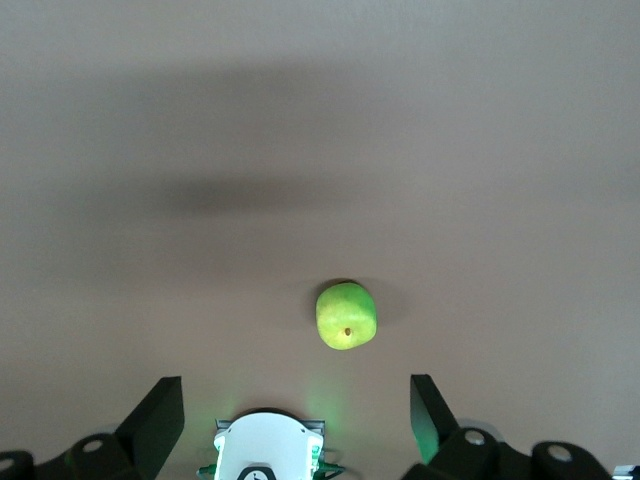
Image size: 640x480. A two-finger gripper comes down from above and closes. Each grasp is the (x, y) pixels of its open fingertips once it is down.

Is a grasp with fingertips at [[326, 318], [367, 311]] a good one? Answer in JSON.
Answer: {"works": false, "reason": "too_narrow"}

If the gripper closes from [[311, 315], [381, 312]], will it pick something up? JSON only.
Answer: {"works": true}

